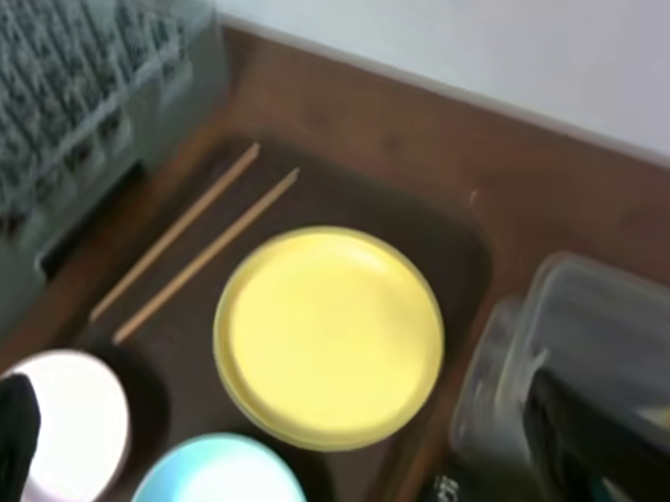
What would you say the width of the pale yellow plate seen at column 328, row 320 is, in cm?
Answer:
18.5 centimetres.
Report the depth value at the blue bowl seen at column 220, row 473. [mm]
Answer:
351 millimetres.
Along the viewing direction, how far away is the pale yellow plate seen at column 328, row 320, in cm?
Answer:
42.7 centimetres.
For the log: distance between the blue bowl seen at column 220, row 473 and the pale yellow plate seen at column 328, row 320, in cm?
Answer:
15.0 centimetres.
